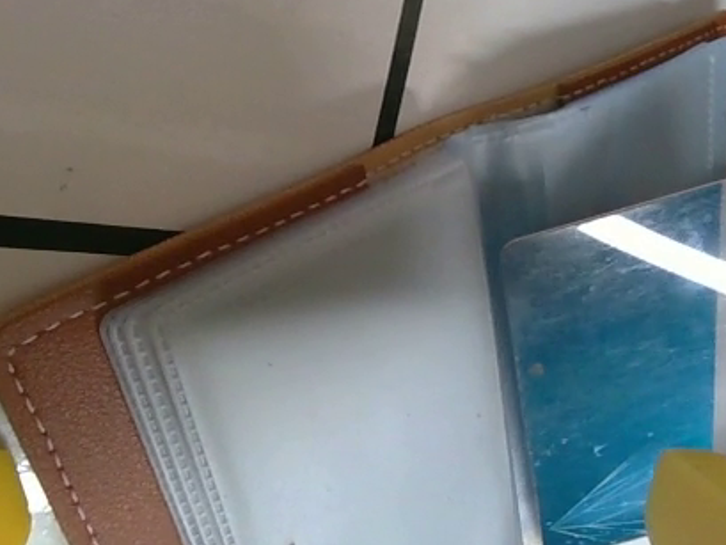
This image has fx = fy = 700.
Which sits in front relative to the camera, the spot at (9,394) or the sleeve at (327,380)?
=> The spot at (9,394).
Estimate depth: the card holder at (70,418). Round it.
=> 9 cm.
Looking at this photo, what's the depth of the spot at (568,261)? Round it.
=> 12 cm.
Find the depth of the spot at (648,306). Round it.
=> 13 cm.
I want to know how far the spot at (540,176) is from the camera. Round it.
=> 12 cm.
If I'm looking through this camera, how far away is the spot at (373,162)? Round it.
=> 11 cm.
